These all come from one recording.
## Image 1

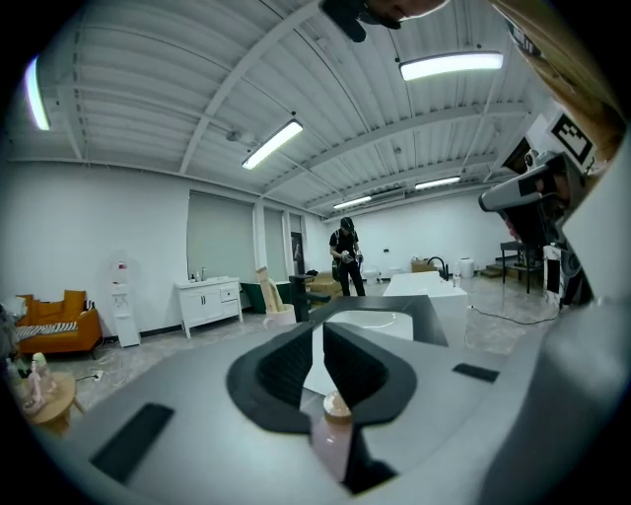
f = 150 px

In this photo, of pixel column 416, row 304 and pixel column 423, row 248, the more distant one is pixel column 423, row 248.
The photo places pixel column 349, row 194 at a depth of 3.79 metres.
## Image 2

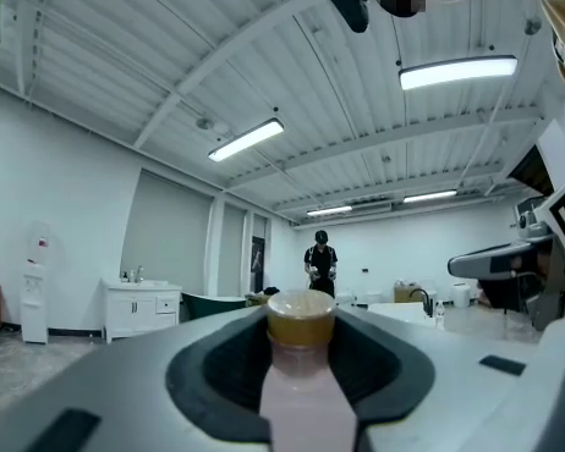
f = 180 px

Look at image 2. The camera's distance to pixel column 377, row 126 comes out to 2.01 metres.
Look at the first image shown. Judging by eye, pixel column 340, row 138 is 2.03 metres from the camera.
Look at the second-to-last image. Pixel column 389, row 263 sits 4.41 metres from the camera.
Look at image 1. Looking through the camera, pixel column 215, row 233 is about 2.64 metres away.
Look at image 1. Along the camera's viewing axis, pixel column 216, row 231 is 2.66 metres out.
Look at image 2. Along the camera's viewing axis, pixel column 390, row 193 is 3.96 metres out.
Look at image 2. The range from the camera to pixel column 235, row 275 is 3.99 metres.
